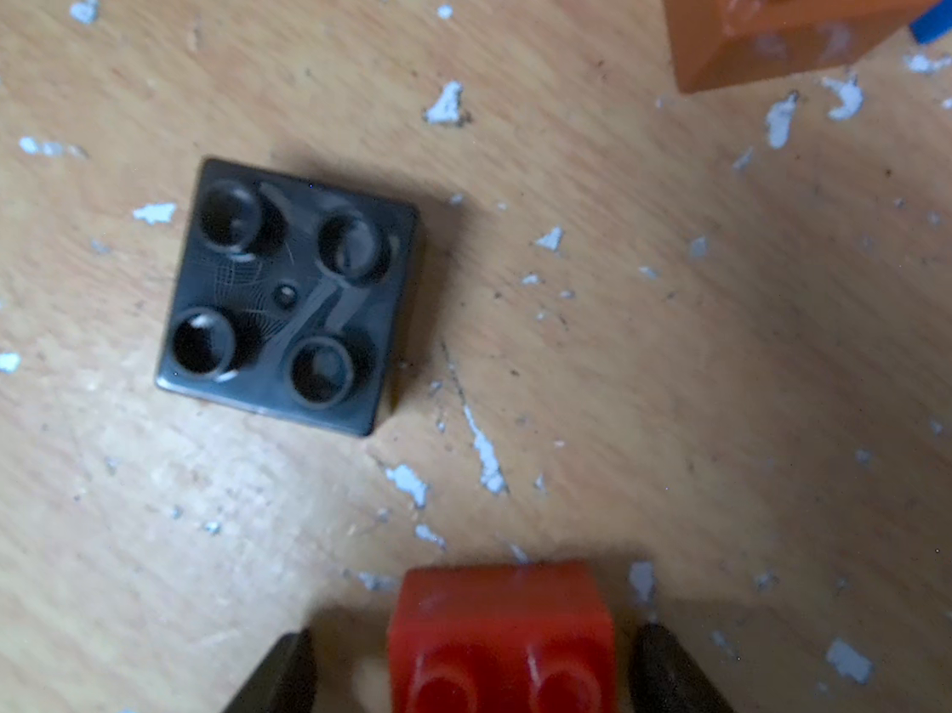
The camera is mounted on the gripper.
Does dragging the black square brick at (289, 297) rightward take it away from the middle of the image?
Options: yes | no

no

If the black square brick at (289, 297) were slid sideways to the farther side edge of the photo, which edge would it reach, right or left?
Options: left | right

right

